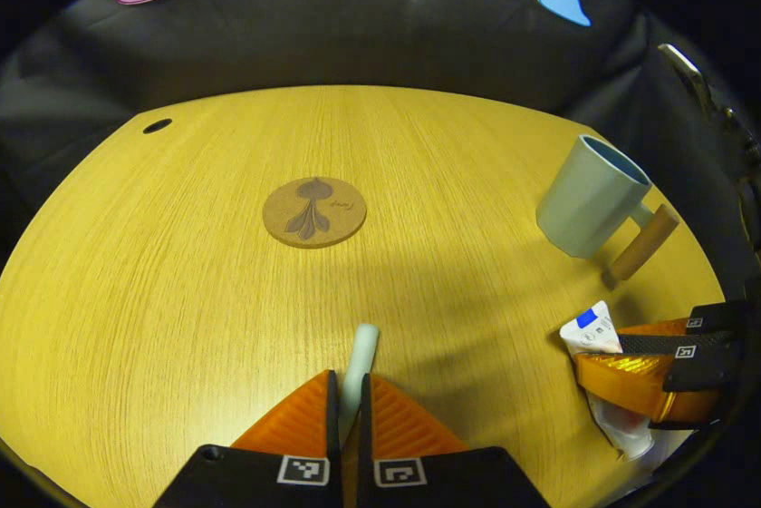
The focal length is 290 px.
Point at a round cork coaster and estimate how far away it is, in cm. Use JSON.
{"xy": [314, 210], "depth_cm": 21.3}
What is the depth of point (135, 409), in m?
0.116
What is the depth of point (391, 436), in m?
0.087
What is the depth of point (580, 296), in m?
0.184
